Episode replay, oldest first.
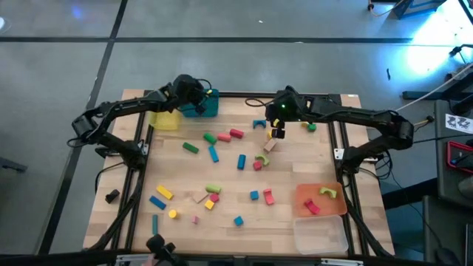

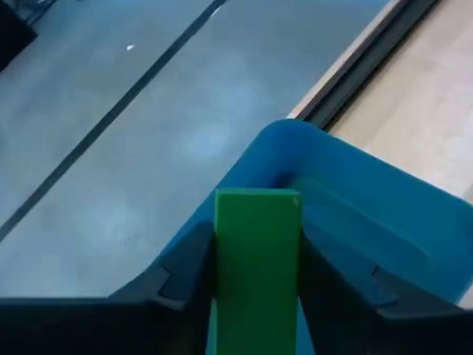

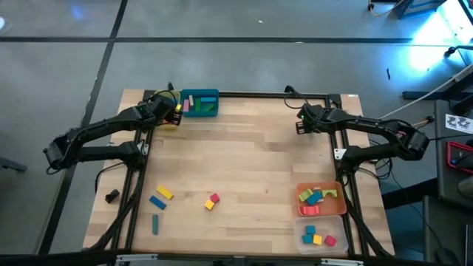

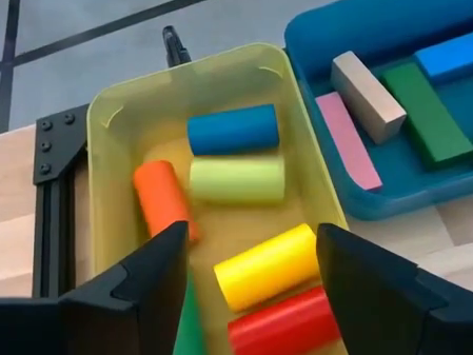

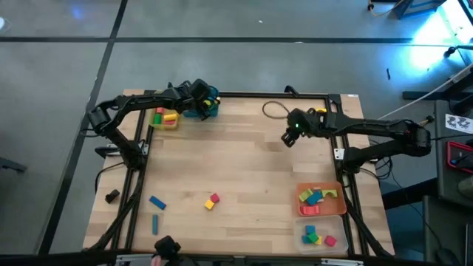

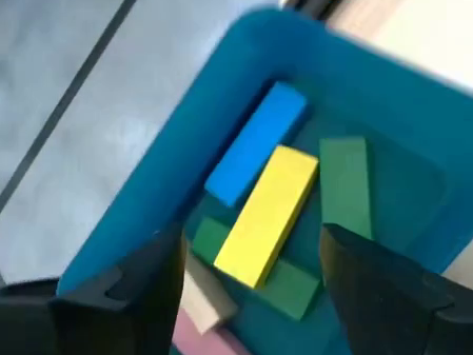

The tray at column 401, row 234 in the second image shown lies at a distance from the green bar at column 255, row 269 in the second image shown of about 161 mm.
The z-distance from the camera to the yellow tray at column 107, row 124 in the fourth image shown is 223 mm.
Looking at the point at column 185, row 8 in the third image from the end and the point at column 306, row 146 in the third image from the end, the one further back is the point at column 185, row 8 in the third image from the end.
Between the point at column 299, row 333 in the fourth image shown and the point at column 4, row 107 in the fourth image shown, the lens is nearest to the point at column 299, row 333 in the fourth image shown.
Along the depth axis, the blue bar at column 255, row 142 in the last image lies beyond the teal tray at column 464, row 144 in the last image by 51 mm.
